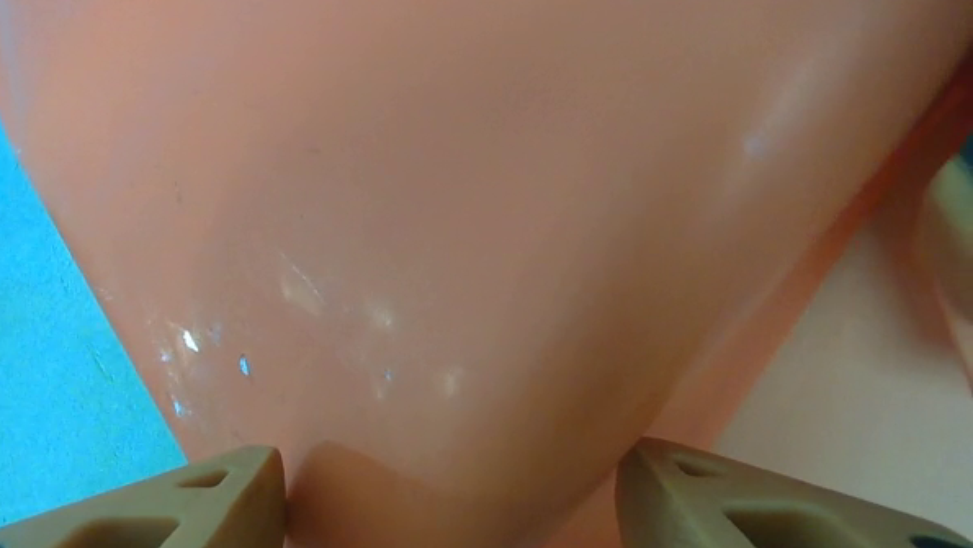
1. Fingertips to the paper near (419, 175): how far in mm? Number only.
43
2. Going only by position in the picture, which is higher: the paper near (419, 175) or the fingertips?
the paper near (419, 175)
